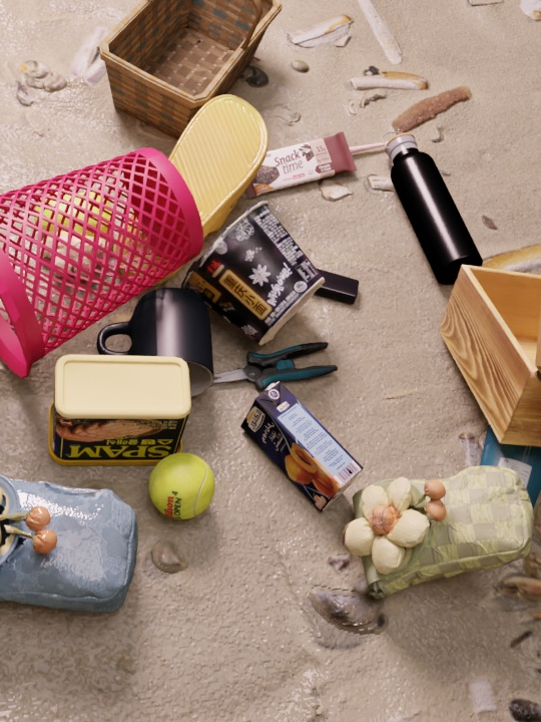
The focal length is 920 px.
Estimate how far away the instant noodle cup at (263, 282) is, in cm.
102.4
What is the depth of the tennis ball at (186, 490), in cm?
90.9
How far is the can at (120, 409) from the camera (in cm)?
91.4
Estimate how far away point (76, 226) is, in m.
1.024
